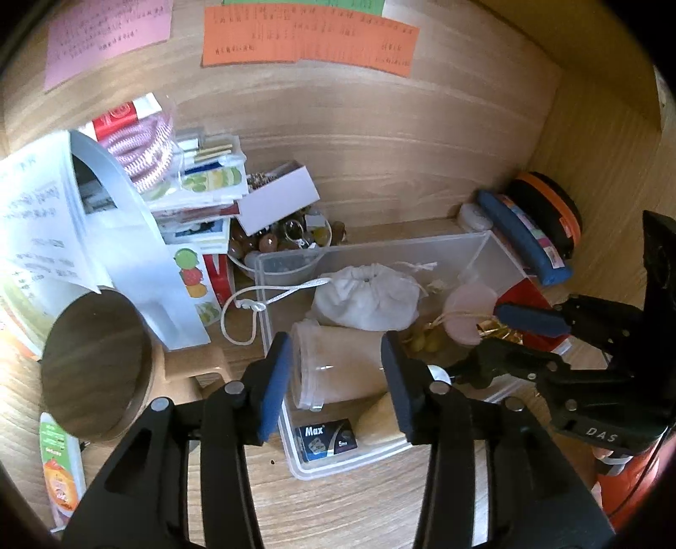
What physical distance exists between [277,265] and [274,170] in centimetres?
10.3

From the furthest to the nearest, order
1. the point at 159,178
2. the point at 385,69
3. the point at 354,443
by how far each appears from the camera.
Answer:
the point at 385,69, the point at 354,443, the point at 159,178

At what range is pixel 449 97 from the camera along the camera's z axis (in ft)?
0.851

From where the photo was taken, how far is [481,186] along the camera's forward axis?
39.2 cm

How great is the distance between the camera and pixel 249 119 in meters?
0.180

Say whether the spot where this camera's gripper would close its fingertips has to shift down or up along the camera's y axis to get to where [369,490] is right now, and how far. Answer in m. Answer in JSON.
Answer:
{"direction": "down", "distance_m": 0.126}

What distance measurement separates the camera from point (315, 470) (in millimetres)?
104

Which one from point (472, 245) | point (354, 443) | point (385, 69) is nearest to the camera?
point (354, 443)

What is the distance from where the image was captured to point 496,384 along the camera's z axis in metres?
0.174

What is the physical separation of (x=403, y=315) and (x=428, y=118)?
0.862ft

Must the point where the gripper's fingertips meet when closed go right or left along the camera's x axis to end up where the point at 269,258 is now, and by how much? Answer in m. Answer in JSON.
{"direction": "left", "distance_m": 0.050}

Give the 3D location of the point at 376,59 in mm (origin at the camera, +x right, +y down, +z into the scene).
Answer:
(39, -220, 186)

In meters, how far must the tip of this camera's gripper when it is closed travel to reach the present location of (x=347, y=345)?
0.050

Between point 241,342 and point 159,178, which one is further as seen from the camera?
point 241,342

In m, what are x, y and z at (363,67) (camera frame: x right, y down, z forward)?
(0.025, -0.209, 0.190)

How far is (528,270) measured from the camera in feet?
1.044

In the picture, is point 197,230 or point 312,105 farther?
point 312,105

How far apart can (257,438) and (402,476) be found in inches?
6.42

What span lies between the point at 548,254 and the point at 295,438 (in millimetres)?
393

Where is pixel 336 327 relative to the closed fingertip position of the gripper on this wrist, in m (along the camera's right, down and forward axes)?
(0.000, 0.000, 0.057)

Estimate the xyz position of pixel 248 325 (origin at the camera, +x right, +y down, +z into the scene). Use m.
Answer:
(-0.082, 0.041, 0.225)

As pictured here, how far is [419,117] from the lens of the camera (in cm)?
27.0

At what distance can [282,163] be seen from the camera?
0.751 feet

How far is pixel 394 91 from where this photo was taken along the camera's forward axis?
0.227 m

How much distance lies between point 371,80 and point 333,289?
21.4 centimetres

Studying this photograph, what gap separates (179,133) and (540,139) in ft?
1.807

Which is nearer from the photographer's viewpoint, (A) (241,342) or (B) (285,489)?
(B) (285,489)
